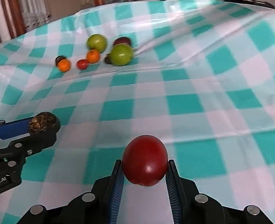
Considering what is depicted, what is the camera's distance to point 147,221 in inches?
5.61

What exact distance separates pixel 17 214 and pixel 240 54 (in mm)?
468

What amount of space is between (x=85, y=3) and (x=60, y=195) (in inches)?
100.34

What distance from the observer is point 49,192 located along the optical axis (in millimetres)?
180

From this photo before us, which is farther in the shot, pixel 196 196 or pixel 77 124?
pixel 77 124

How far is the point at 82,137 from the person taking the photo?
9.91 inches

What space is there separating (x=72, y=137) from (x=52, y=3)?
12.701 ft

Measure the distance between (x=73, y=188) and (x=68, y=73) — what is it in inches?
15.12

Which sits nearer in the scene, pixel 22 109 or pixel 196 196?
pixel 196 196

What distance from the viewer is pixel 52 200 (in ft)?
0.557

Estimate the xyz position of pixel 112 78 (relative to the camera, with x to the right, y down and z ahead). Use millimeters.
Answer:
(-59, -78, 397)

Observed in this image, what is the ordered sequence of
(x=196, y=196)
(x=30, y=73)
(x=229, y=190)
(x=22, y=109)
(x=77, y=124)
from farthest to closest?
(x=30, y=73), (x=22, y=109), (x=77, y=124), (x=229, y=190), (x=196, y=196)

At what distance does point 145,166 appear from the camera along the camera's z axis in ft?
0.343

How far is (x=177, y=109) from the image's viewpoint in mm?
273

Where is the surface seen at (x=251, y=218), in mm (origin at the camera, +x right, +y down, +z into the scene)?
(53, 49, 55)

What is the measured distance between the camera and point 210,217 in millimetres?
61

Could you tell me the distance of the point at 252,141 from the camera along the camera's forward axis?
0.642ft
